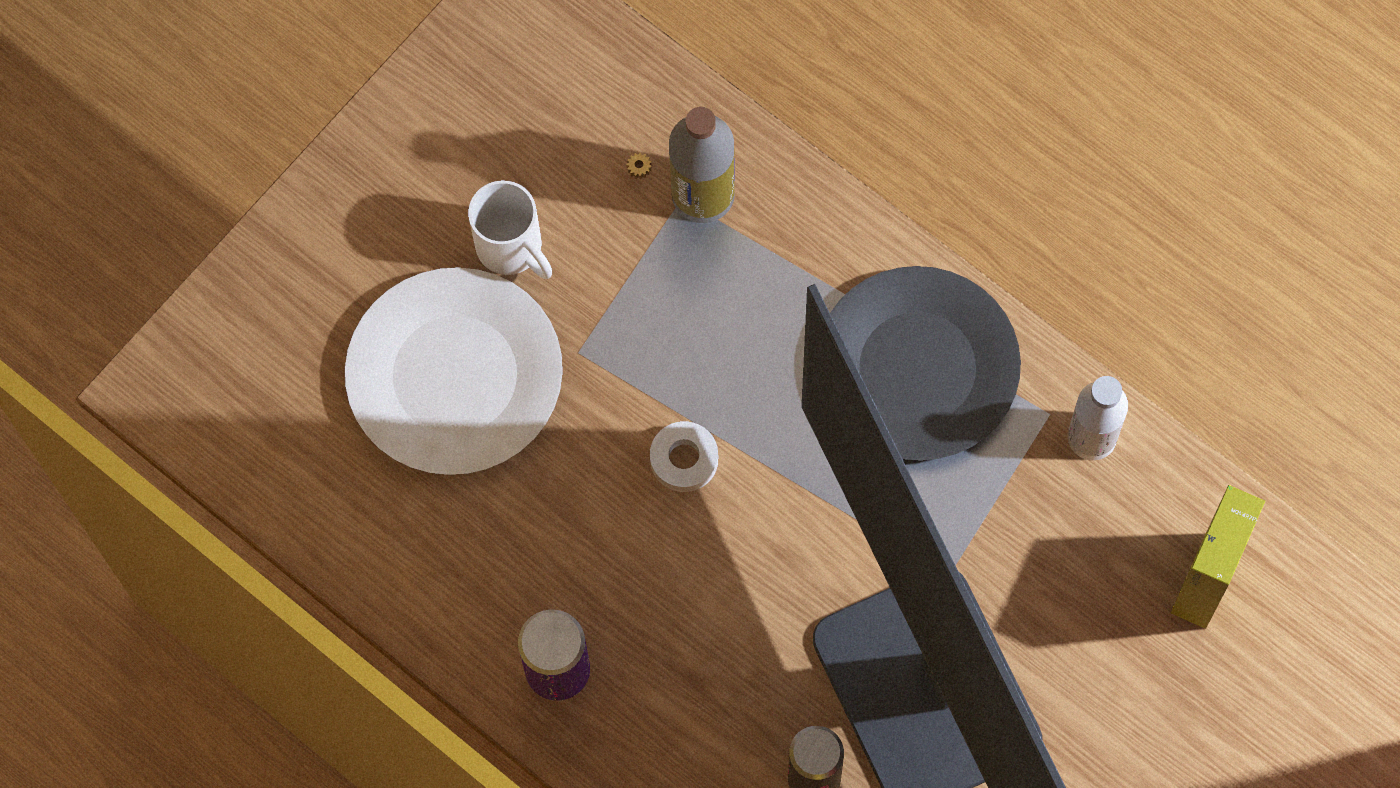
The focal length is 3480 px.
(1) For this image, determine the depth of the bottle at pixel x=1097, y=419. [meters]
Solution: Approx. 3.48 meters
(2) How far from the box at pixel x=1218, y=556 is the mug at pixel x=507, y=229? [meters]
Solution: Approx. 0.83 meters
(3) how far is it pixel x=58, y=755 to pixel x=517, y=429
[meters]
Solution: Approx. 0.92 meters
(4) Depth to the mug at pixel x=507, y=229, please. [meters]
Solution: Approx. 3.67 meters
(5) distance from the bottle at pixel x=1097, y=419 to pixel x=912, y=538? [meters]
Solution: Approx. 0.38 meters
(6) Please report the distance between the lens and the box at pixel x=1218, y=556. [meters]
Solution: Approx. 3.37 meters
